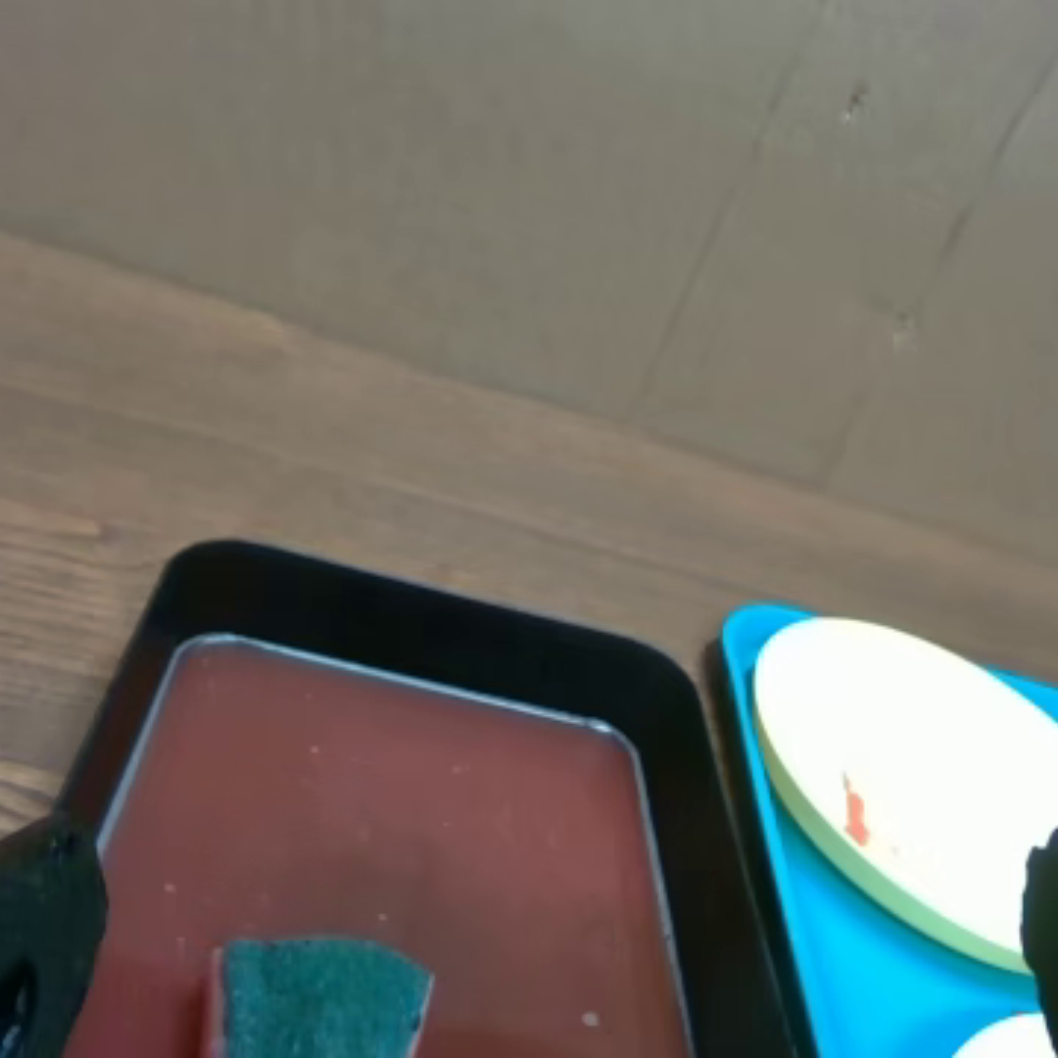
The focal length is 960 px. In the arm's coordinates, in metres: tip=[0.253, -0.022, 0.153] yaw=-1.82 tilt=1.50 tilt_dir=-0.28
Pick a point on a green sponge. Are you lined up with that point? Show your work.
Green sponge: pixel (321, 991)
Going straight down, the gripper lands: below the image
Gap right in the image ≈ -0.007 m
Gap up in the image ≈ 0.063 m
Image right, in the arm's axes = (cos(yaw), sin(yaw)) = (cos(-1.82), sin(-1.82)) = (-0.247, -0.969)
Image up, in the arm's axes = (-sin(yaw), cos(yaw)) = (0.969, -0.247)
Move = gap right × image right + gap up × image up = -0.007 × (-0.247, -0.969) + 0.063 × (0.969, -0.247) = (0.063, -0.009) m
Target = tip + move = (0.253, -0.022) + (0.063, -0.009) = (0.316, -0.031) m
Distance to move = √(0.063² + (-0.009)²) = 0.064 m
Lined up (within 0.02 m)? 0.064 ≥ 0.02, so no
